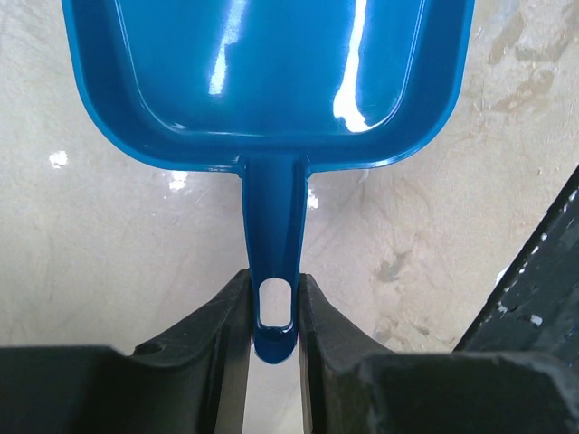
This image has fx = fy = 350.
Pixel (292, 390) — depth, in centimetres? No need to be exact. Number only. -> 25
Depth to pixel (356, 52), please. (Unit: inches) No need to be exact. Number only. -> 5
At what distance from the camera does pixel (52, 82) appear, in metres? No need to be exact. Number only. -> 0.14
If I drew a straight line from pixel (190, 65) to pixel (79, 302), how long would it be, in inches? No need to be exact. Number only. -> 6
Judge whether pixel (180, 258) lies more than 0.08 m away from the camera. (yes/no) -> yes
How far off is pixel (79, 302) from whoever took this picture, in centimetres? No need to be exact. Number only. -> 19
